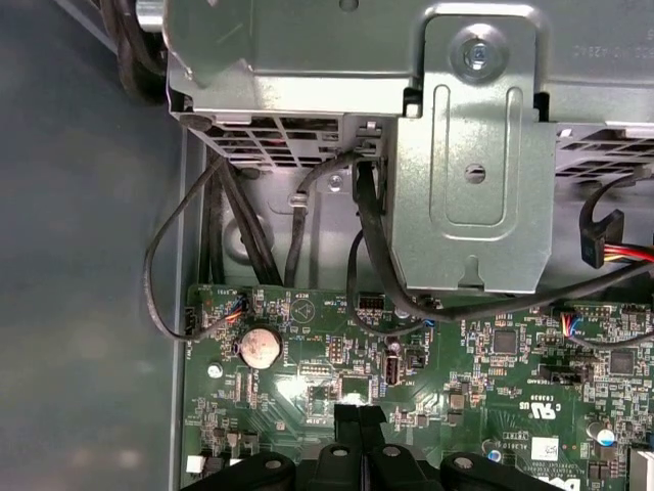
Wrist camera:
Operator: Depth ordering question: the spot at pixel (184, 282) in front of the spot at pixel (503, 137) relative to the camera?
Robot: No.
Operator: Depth ordering question: the spot at pixel (544, 416) in front of the spot at pixel (37, 40) relative to the camera?
Robot: No.
Operator: Depth ordering question: the spot at pixel (462, 325) in front of the spot at pixel (516, 68) relative to the camera?
Robot: No.
Operator: Can you estimate how far the spot at pixel (462, 325) is from the spot at pixel (544, 416)?
Robot: Approximately 61 millimetres.
Operator: Tell me how far it is between the spot at pixel (184, 282) and the spot at pixel (217, 321).
Robot: 32 millimetres or so.
Operator: Please determine how far apart the spot at pixel (503, 137) and the spot at pixel (37, 40) are.
Robot: Approximately 133 millimetres.
